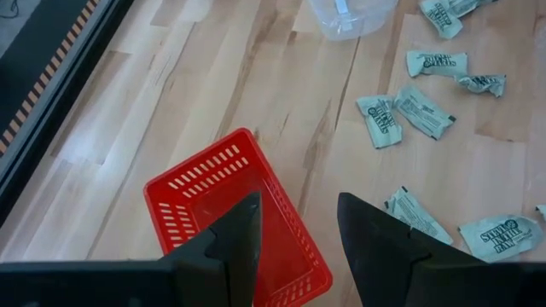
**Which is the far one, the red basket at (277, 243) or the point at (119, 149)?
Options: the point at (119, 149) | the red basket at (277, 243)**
the point at (119, 149)

